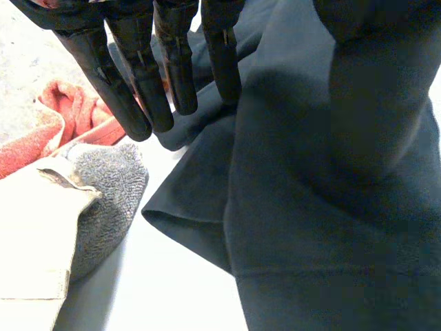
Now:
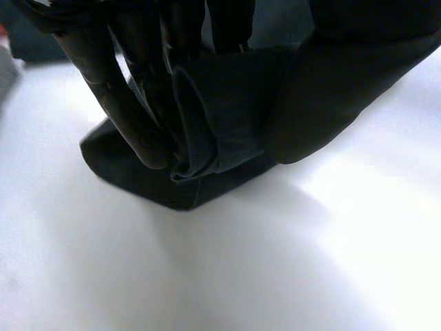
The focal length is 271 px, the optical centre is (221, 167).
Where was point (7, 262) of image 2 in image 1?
out of view
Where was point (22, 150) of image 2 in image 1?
[154, 297]
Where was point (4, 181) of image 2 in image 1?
out of view
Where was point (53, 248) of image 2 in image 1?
out of view
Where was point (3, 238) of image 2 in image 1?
out of view
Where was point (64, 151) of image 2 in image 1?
[215, 308]
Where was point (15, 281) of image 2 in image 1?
out of view
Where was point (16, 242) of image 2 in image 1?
out of view
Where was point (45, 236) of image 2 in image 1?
out of view
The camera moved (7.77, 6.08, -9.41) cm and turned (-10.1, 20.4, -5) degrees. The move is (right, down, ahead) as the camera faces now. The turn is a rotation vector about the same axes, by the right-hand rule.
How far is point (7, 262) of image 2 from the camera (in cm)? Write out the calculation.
Same point in image 1: out of view, so can't triangulate
Depth by eye ≈ 18.1 cm
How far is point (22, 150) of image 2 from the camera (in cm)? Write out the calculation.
Same point in image 1: (154, 297)
Lens distortion: small
Corrected for the turn = (154, 297) rotated by (10.1, -20.4, 5) degrees = (35, 248)
Parallax in y = 248 - 150 = 98 px
Pixels from centre = 248 - 167 = 81 px
Depth = (focal length × move down - pixels from centre × move ahead) / parallax = (271 × 6.08 - 81 × (-9.41)) / 98 = (1647.68 - (-762.21)) / 98 = 2409.89 / 98 = 24.6 cm
